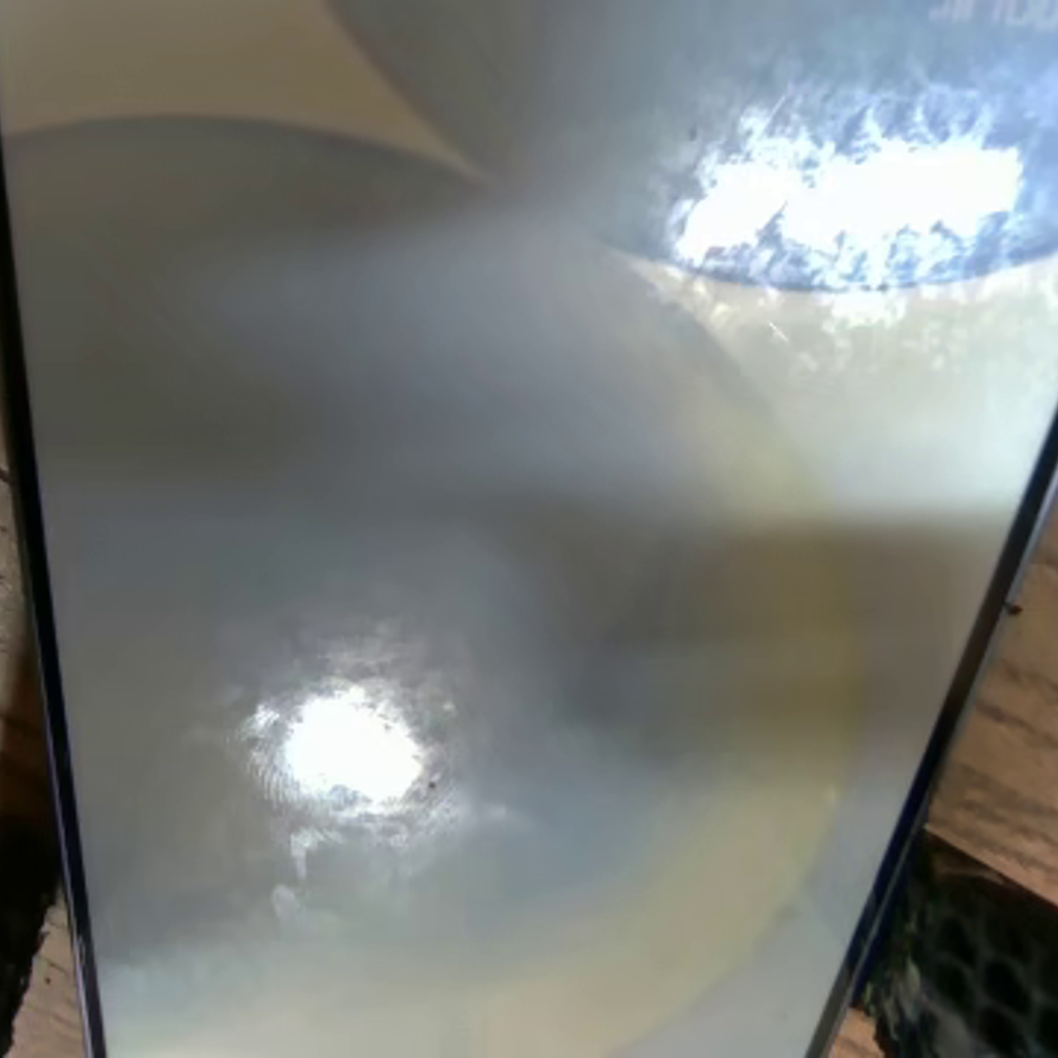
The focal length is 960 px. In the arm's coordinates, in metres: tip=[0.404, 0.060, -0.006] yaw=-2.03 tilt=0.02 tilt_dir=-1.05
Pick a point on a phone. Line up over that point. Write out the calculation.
Phone: pixel (518, 533)
Going straight down, the gripper lands at: (452, 868)
Offset right in the image ≈ 0.005 m
Offset up in the image ≈ 0.037 m
Image right, in the arm's axes = (cos(yaw), sin(yaw)) = (cos(-2.03), sin(-2.03)) = (-0.443, -0.896)
Image up, in the arm's axes = (-sin(yaw), cos(yaw)) = (0.896, -0.443)
Move = offset right × image right + offset up × image up = 0.005 × (-0.443, -0.896) + 0.037 × (0.896, -0.443) = (0.031, -0.021) m
Target = tip + move = (0.404, 0.060) + (0.031, -0.021) = (0.435, 0.039) m
Length of the move = √(0.031² + (-0.021)²) = 0.037 m
Lined up before moving (within 0.02 m)? 0.037 ≥ 0.02, so no
